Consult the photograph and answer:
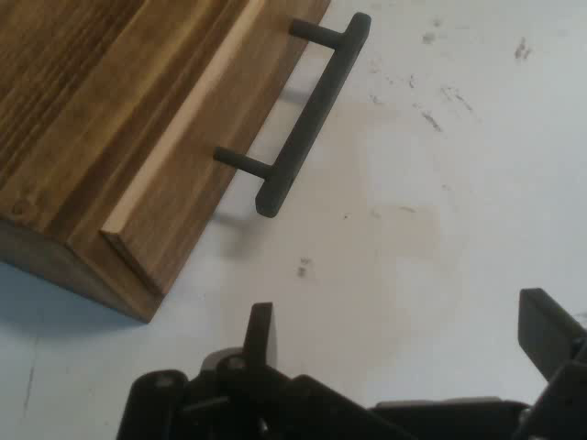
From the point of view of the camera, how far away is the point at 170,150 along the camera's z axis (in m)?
0.32

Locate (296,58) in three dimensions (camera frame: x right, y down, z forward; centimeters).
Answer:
(0.2, -13.9, 47.8)

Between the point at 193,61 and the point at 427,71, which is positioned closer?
the point at 193,61

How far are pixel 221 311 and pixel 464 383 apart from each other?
169 mm

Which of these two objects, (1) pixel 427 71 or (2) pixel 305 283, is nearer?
(2) pixel 305 283

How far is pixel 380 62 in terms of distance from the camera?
488 mm

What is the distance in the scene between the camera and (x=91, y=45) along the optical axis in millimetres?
316

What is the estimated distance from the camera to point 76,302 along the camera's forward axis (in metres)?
0.40

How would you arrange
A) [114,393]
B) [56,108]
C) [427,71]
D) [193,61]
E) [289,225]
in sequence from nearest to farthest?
[56,108]
[193,61]
[114,393]
[289,225]
[427,71]

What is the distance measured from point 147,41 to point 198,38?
3.0 centimetres

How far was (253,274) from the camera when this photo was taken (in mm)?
401

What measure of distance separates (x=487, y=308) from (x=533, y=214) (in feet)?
0.28

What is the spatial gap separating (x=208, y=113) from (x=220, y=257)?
114mm

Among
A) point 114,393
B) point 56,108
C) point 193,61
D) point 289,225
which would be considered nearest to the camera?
point 56,108

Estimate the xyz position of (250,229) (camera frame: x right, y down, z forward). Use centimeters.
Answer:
(-3.3, 0.8, 41.8)

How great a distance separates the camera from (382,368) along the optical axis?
1.208ft

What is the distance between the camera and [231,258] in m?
0.41

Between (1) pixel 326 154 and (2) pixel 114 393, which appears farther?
(1) pixel 326 154

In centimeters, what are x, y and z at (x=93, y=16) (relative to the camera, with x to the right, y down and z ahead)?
(-11.6, -11.7, 32.4)

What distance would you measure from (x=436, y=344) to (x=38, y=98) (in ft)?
0.93

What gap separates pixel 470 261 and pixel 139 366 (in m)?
0.24

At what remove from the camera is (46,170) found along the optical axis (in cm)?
28.0

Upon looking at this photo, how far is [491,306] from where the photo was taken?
38.4 cm
